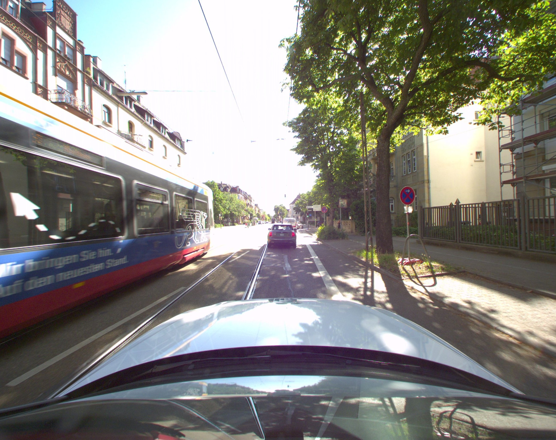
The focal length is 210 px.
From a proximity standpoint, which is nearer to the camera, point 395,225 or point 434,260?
point 434,260

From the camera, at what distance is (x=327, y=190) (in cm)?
1736

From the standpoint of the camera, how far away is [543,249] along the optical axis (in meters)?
6.86

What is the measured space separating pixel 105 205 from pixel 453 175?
84.5 ft

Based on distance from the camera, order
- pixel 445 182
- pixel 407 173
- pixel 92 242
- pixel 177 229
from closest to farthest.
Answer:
pixel 92 242
pixel 177 229
pixel 445 182
pixel 407 173

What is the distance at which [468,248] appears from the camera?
8.96 meters

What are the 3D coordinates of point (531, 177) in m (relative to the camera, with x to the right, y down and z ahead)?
(12.79, -2.05, 10.66)

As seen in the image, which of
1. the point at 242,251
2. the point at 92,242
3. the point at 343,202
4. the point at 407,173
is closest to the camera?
the point at 92,242

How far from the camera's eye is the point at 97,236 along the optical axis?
358cm

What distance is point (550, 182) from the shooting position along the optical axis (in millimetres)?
11430

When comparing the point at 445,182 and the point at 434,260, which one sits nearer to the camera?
the point at 434,260

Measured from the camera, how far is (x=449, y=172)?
19.7m

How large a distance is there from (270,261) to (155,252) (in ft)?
12.7

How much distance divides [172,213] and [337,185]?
54.8ft

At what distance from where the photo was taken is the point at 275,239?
11543 millimetres

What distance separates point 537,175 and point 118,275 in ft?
57.4

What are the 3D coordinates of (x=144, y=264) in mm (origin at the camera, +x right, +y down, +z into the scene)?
(-3214, 1051, 4883)

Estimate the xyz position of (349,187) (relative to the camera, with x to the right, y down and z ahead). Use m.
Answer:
(6.83, -3.11, 21.15)

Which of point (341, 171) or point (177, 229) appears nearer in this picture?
point (177, 229)

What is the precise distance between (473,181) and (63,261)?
2752 cm

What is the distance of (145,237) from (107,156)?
6.16ft

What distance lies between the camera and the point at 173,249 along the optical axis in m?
6.28

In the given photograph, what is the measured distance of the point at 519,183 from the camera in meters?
12.1
